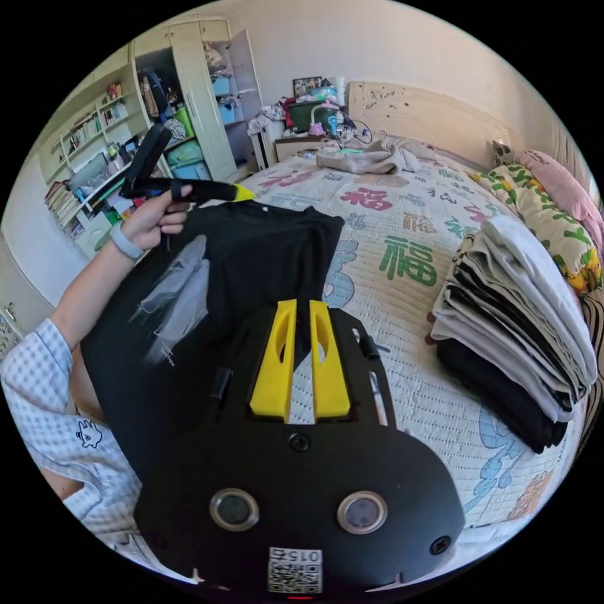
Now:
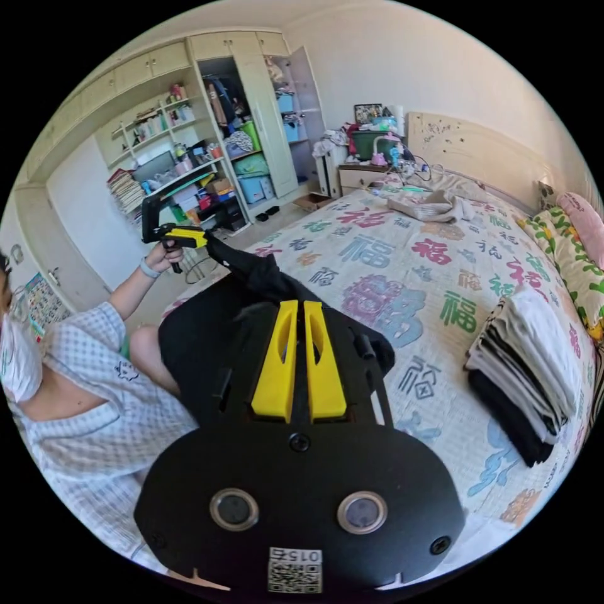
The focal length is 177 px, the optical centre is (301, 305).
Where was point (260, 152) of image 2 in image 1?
[194, 138]
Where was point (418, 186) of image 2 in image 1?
[357, 149]
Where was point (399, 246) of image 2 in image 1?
[326, 198]
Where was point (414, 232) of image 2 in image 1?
[345, 183]
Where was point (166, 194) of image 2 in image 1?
[99, 198]
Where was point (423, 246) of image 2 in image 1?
[356, 195]
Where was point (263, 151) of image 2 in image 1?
[197, 137]
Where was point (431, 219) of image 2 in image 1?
[367, 170]
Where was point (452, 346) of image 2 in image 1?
[405, 309]
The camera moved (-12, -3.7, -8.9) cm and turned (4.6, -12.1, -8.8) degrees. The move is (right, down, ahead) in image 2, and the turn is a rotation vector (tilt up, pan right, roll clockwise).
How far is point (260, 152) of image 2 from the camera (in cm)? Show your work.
Match in image 1: (194, 138)
Lens distortion: too large to triangulate
Depth ≈ 160.3 cm
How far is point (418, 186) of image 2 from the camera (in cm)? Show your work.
Match in image 1: (357, 149)
Lens distortion: too large to triangulate
Depth ≈ 86.0 cm
